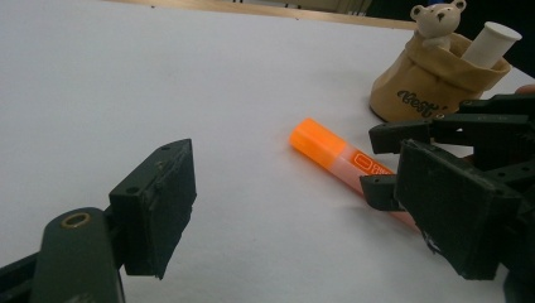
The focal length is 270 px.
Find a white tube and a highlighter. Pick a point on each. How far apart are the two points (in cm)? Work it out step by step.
White tube: at (490, 41), depth ≈ 20.7 cm
Highlighter: at (322, 144), depth ≈ 19.1 cm
Gap in the image plane ≈ 15.4 cm
Depth gap = 20.7 - 19.1 = 1.6 cm
Distance = √(gap in the image plane² + depth gap²) = √(15.4² + 1.6²) = 15.5 cm
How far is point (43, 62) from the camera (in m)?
0.210
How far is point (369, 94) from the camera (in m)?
0.297
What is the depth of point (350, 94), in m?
0.287
